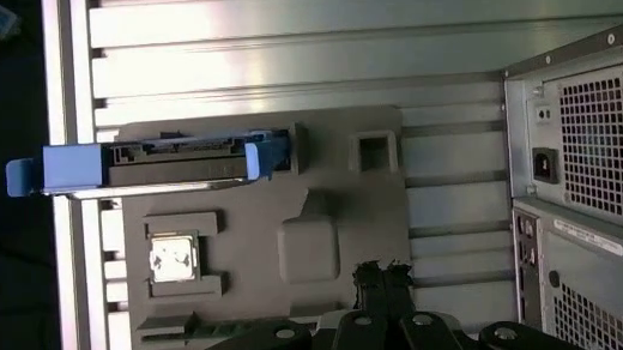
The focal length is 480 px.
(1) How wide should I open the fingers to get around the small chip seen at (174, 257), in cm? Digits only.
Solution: 3.4
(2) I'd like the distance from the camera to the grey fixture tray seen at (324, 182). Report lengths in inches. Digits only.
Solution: 14.3
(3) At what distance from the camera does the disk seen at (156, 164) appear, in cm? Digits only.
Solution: 21.5
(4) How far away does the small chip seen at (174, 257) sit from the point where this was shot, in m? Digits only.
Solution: 0.345
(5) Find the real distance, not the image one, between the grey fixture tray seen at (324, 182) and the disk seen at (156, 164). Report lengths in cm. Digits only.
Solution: 16.7
